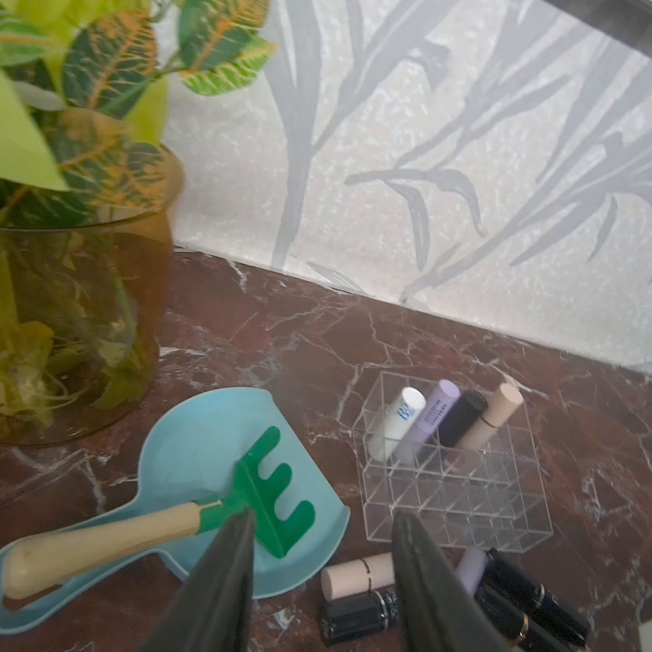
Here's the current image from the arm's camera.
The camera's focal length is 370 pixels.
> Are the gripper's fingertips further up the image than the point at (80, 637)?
Yes.
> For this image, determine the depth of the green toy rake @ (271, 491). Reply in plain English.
In this image, the depth of the green toy rake @ (271, 491) is roughly 10.1 inches.
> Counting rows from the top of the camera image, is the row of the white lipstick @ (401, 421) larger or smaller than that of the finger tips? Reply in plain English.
The row number is smaller for the white lipstick @ (401, 421).
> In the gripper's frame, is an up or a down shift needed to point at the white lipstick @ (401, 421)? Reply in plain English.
To aim directly at the white lipstick @ (401, 421), the end effector must shift, in its own frame, down.
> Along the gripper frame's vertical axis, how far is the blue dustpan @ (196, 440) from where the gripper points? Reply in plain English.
For the arm to point straight at the blue dustpan @ (196, 440), its up/down shift in gripper coordinates is 4.6 inches down.
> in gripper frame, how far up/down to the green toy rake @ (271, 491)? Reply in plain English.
The up/down move of the end effector in its own frame that lines it up with the green toy rake @ (271, 491) is 5.0 inches down.
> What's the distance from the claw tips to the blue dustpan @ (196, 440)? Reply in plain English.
The blue dustpan @ (196, 440) is located 8.5 inches from the end effector's fingertips.
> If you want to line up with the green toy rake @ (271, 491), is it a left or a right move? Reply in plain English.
To reach the green toy rake @ (271, 491), the hand has to go left.
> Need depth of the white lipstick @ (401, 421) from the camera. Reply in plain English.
The distance between the lens and the white lipstick @ (401, 421) is 10.8 inches.
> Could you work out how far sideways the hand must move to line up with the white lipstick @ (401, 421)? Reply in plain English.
Measured left/right from the fingertips, the white lipstick @ (401, 421) sits 2.4 inches to the right.
